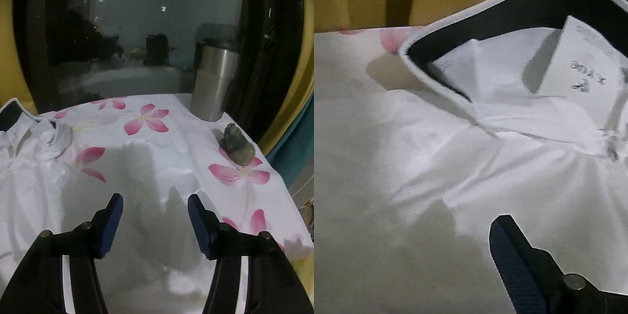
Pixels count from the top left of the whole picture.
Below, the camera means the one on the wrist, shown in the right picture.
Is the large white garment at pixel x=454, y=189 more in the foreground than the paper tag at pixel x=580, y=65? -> yes
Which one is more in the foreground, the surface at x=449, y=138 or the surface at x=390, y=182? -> the surface at x=390, y=182
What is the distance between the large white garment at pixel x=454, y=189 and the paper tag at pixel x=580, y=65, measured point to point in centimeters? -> 15.1 centimetres
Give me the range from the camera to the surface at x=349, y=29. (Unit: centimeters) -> 25.4 centimetres
